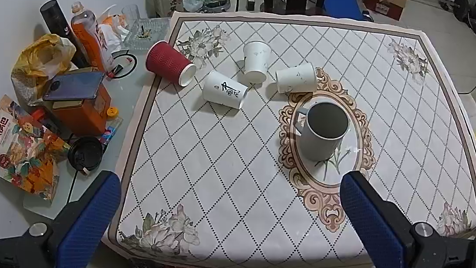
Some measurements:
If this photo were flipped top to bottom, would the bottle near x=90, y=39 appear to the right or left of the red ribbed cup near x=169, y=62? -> Left.
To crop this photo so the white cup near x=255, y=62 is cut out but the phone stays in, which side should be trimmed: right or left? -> Right.
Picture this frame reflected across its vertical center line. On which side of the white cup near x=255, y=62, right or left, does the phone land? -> Right.
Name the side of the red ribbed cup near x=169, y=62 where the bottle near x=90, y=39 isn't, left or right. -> Right.
